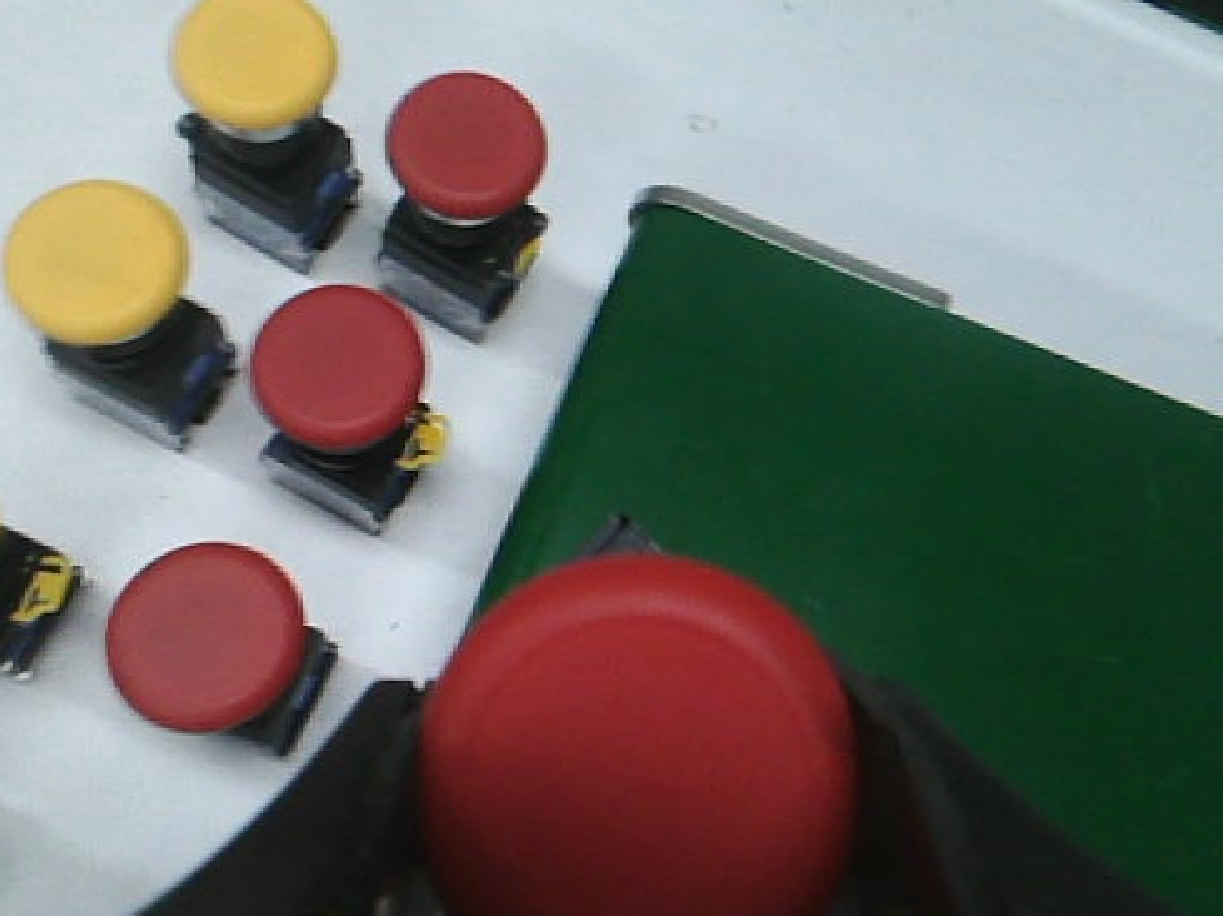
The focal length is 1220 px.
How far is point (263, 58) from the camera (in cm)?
28.7
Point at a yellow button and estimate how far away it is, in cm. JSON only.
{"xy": [98, 254], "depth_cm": 26.6}
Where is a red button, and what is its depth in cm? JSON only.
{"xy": [641, 747], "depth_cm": 10.3}
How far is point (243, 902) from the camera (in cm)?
7.8
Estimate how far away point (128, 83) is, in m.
0.36
